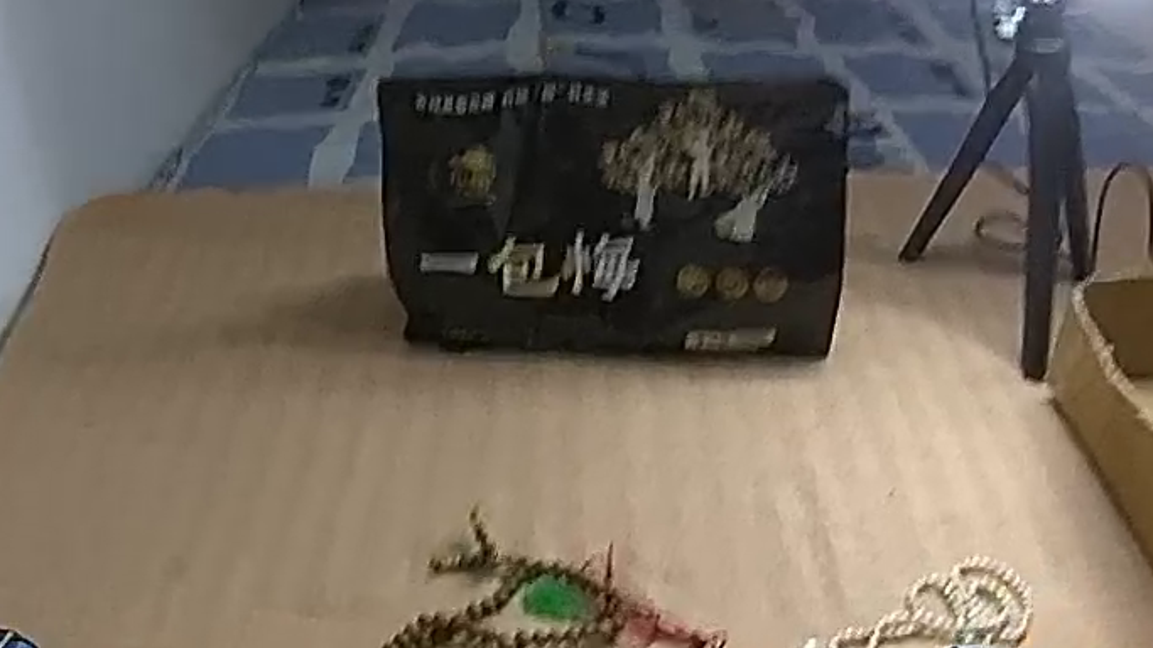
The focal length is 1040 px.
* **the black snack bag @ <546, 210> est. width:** 14 cm
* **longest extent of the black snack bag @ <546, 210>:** 23 cm
